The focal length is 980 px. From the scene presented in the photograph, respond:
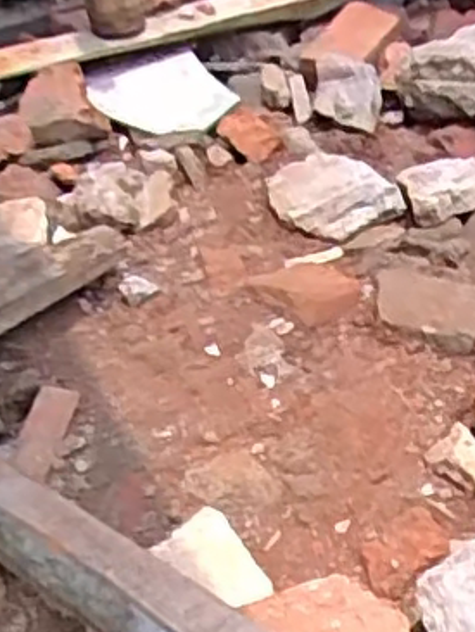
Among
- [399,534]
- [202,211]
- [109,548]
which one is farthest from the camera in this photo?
[202,211]

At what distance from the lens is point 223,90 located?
115.9cm

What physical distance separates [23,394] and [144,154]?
0.348 m

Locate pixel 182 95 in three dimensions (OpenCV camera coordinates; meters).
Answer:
(-0.063, -0.255, 1.159)

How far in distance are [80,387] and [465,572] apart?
362 millimetres

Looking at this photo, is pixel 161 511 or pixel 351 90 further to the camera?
pixel 351 90

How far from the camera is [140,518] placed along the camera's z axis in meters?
0.752

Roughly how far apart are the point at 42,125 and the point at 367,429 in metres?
0.529

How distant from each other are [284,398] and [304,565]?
15.6 cm

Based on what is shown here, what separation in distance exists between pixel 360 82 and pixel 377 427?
0.449 metres

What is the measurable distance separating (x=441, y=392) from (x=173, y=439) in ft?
0.765

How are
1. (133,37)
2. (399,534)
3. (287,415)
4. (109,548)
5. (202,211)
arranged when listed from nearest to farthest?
1. (109,548)
2. (399,534)
3. (287,415)
4. (202,211)
5. (133,37)

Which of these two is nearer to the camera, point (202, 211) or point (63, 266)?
point (63, 266)

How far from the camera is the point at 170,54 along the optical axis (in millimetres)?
1195

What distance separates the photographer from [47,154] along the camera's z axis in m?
1.084

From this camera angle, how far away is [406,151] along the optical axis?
3.539 ft

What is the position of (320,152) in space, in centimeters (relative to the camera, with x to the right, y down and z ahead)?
(8.8, -17.2, 104.3)

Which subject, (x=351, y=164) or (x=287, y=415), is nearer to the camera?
(x=287, y=415)

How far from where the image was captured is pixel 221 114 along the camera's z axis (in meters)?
1.120

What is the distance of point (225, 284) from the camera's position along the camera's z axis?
92.1 centimetres

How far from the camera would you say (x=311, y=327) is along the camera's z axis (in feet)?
2.863

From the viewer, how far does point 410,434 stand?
799 mm

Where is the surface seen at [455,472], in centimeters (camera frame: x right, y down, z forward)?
(17.0, 12.2, 74.9)
